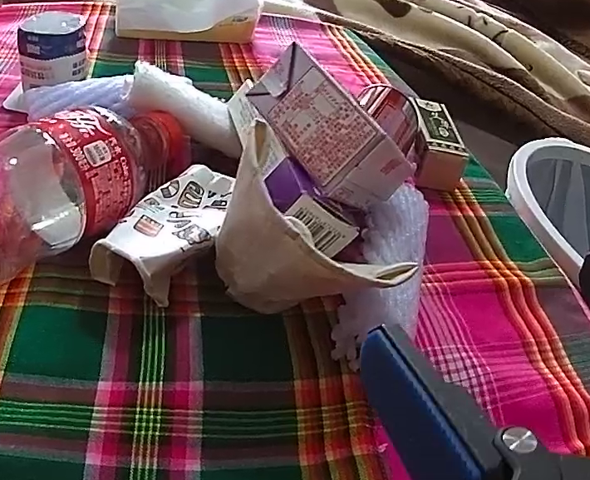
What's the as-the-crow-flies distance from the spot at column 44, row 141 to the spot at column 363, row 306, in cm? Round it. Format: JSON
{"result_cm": 15}
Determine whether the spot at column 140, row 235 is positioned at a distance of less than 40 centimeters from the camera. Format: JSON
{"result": true}
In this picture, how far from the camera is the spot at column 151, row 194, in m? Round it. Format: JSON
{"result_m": 0.24}
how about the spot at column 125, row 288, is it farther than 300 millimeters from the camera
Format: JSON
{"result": false}
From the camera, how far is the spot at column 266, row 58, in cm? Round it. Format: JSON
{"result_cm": 45}
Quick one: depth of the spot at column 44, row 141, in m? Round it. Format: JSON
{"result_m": 0.19}
